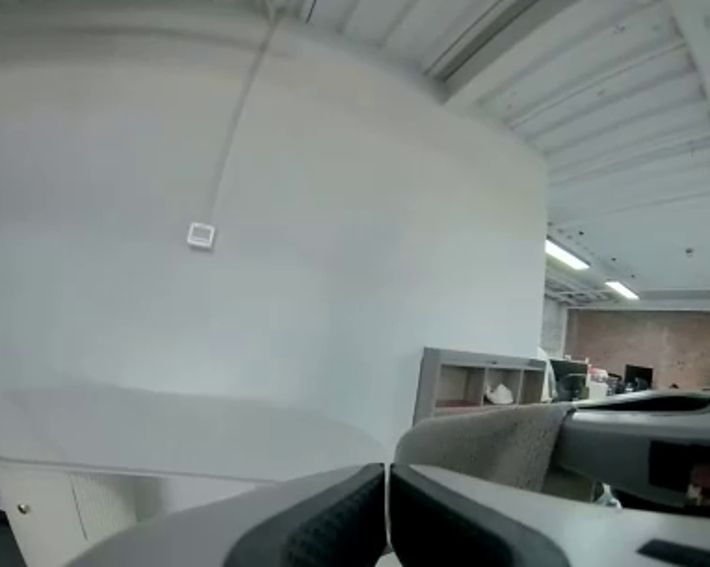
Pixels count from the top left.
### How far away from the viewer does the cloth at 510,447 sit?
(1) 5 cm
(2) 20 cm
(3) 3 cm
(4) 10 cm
4

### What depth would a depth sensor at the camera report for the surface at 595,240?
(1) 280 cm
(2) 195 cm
1

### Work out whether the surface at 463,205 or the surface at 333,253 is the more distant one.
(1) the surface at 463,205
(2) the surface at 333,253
1

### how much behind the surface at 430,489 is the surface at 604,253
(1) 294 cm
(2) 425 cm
1

